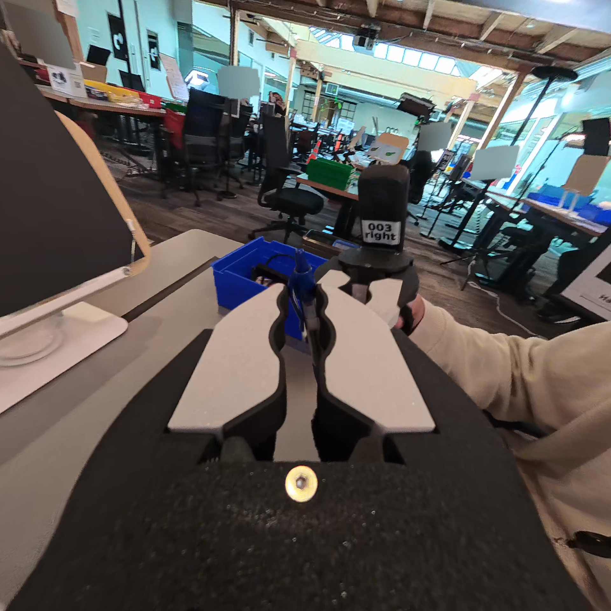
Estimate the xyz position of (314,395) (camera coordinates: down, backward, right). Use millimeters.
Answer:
(154, -440, 16)

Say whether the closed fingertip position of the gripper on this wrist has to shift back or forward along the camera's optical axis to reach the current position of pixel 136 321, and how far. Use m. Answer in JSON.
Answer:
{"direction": "forward", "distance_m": 0.341}

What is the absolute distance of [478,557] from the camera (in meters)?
0.041

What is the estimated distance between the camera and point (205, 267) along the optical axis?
0.684m

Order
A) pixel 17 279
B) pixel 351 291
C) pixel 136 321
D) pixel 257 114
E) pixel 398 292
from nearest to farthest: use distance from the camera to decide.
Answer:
pixel 398 292 → pixel 351 291 → pixel 17 279 → pixel 136 321 → pixel 257 114

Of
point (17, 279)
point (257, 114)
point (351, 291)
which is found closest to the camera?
point (351, 291)

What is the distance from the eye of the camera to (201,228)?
2442 millimetres

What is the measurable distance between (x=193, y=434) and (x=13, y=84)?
514 mm

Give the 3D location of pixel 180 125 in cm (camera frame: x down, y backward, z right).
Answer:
(-174.9, -249.5, -121.9)

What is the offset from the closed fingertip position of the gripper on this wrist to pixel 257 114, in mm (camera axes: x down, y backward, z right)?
(-3027, -3923, -758)

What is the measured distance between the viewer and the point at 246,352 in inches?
3.30

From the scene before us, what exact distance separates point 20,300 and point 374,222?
1.297 feet

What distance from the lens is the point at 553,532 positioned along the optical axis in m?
0.337

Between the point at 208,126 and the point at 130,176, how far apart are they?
51.48 inches

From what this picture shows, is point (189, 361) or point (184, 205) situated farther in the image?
point (184, 205)

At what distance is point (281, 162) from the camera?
7.039ft

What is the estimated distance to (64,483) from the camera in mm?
280

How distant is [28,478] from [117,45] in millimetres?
7829

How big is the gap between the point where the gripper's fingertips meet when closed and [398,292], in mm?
108

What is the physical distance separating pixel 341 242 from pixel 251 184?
9.411 ft

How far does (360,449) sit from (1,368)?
1.759 feet

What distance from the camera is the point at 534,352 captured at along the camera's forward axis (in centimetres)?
37.4

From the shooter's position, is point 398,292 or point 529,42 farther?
point 529,42

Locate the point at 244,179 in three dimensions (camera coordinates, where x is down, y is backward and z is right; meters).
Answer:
(-2.093, -4.241, -1.008)

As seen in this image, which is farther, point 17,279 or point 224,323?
point 17,279

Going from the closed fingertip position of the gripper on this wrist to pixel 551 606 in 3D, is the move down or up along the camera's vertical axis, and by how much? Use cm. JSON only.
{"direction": "down", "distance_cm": 5.3}

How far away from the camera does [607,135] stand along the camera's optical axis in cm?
159.5
